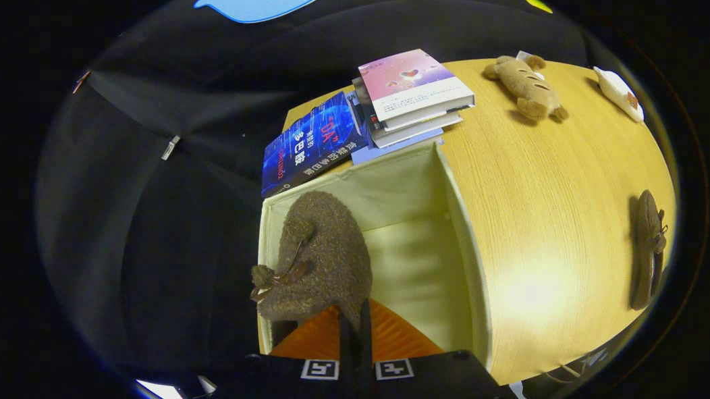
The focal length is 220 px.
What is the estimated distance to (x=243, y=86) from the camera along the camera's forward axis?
1.937 ft

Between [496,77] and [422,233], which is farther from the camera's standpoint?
[496,77]

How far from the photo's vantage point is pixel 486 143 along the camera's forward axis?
33.0 centimetres

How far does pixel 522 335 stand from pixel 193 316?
0.939 metres

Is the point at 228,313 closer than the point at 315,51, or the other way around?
the point at 315,51

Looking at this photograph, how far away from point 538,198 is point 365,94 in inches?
15.18

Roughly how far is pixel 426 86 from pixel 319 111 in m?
0.245

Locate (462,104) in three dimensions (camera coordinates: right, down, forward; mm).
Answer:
(167, -175, 290)

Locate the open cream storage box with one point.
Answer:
(461, 232)

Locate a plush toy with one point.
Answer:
[528, 87]

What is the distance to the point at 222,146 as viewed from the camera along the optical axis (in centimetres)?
79.0

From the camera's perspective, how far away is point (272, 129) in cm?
81.6

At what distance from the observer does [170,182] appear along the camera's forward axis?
0.620 m

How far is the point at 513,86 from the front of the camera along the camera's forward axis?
11.72 inches

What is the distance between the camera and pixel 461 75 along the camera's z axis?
1.383 feet

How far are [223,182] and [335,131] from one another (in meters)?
0.680

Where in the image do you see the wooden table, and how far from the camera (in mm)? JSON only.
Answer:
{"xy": [549, 197], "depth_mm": 246}

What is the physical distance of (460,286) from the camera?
0.831 feet

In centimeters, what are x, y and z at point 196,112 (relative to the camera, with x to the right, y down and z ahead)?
(-59.6, -38.9, 61.1)

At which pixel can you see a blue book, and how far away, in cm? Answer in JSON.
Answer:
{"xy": [308, 144], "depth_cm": 42.8}

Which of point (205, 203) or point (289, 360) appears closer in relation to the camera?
point (289, 360)

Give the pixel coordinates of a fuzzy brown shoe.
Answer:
[319, 258]
